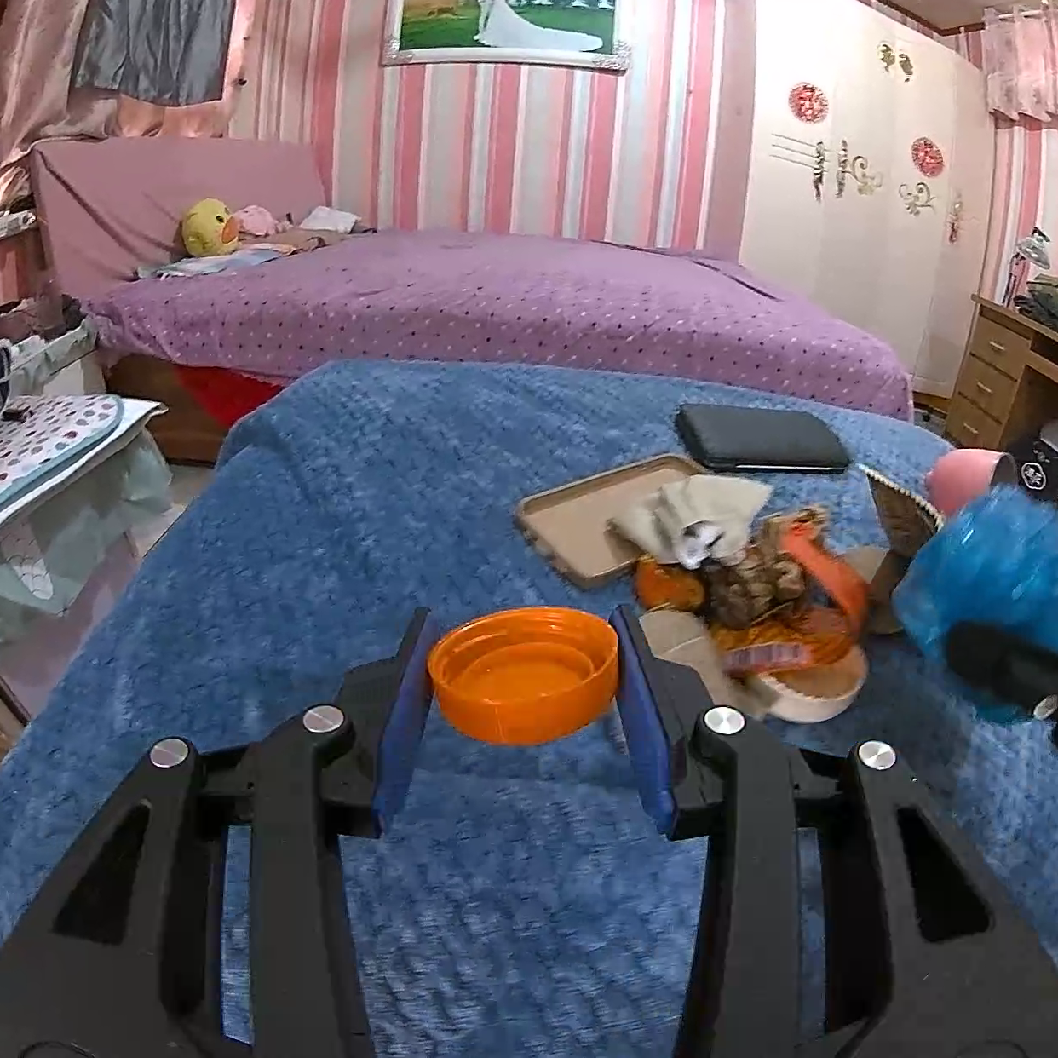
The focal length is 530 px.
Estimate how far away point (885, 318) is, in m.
2.095
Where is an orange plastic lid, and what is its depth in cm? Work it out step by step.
Position in the image: (524, 681)
Edge pixels: (428, 676), (618, 676)
Size in pixels = 618 - 428 = 190 px
Actual size: about 3.8 cm
Distance from the camera = focal length * actual size / size in pixels = 530 * 3.8 / 190 = 10.6 cm
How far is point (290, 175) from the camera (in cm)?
212.6
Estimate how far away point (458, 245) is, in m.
1.781
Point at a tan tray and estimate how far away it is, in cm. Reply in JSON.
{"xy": [582, 522], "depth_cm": 30.7}
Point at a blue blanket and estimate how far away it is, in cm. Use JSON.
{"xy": [352, 548], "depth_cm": 26.9}
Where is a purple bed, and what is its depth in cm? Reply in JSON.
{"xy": [505, 309], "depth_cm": 97.6}
